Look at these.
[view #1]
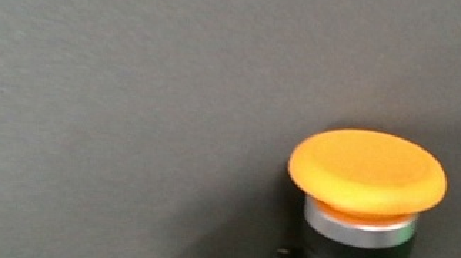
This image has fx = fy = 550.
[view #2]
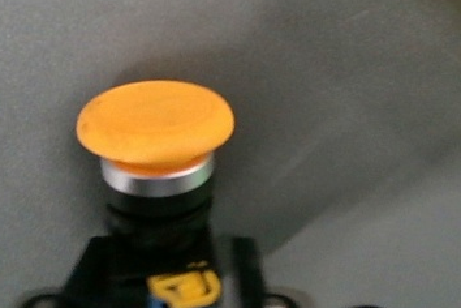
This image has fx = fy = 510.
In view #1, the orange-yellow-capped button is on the right.
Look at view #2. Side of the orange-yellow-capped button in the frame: left.
